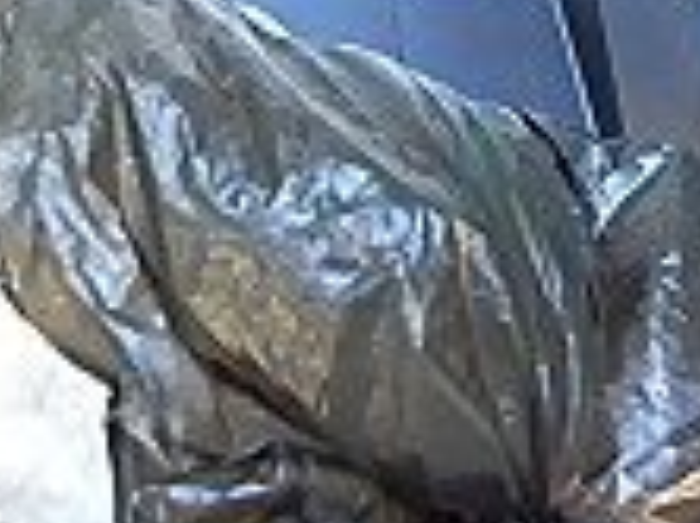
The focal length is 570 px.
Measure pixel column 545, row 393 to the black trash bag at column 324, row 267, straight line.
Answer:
0.054 m
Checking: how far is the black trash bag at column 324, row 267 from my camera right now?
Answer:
0.125 m
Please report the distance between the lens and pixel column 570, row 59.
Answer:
0.515 m
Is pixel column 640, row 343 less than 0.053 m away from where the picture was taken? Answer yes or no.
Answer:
no
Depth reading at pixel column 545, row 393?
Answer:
0.115 m
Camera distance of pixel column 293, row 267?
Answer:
0.127 m
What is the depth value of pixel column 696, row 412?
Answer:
0.116 m
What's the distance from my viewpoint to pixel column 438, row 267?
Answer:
0.121 m
